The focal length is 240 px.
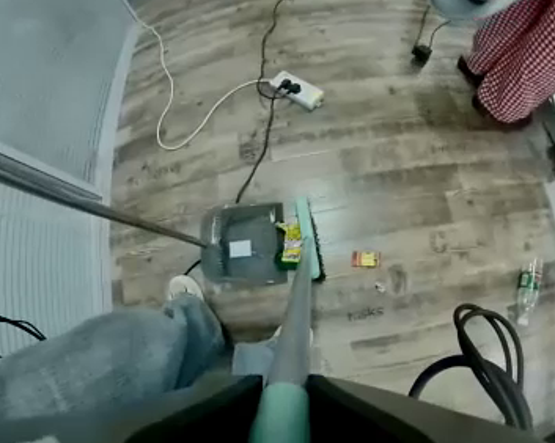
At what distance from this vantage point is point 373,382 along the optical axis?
558mm

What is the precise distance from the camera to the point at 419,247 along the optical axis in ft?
2.108

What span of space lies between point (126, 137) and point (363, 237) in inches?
42.46

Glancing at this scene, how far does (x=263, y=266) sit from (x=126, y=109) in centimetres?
103.9

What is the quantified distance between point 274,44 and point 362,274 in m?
1.024

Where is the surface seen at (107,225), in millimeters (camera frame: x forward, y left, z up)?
(868, 693, 5)

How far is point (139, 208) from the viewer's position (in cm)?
86.2

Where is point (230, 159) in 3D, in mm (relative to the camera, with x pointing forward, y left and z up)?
(833, 165, 220)

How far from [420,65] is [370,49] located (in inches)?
8.45

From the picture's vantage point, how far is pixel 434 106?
2.490 ft

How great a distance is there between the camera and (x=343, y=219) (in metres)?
0.706

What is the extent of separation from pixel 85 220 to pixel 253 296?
0.724 m

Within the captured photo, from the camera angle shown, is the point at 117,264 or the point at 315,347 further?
the point at 117,264

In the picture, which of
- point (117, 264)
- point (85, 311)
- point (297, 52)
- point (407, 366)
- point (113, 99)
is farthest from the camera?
point (113, 99)

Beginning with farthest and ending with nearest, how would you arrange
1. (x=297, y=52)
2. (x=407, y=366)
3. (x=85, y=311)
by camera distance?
(x=297, y=52)
(x=85, y=311)
(x=407, y=366)

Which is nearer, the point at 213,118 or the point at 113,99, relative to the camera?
the point at 213,118

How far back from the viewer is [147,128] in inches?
38.05

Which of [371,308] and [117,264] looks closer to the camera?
[371,308]

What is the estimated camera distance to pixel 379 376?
0.561 m

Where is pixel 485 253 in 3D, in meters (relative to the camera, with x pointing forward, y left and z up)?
(0.596, -0.654, -0.078)

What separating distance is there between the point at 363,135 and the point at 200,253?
0.663 metres

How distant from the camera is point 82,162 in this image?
0.836m

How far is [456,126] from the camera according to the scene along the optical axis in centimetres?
72.4
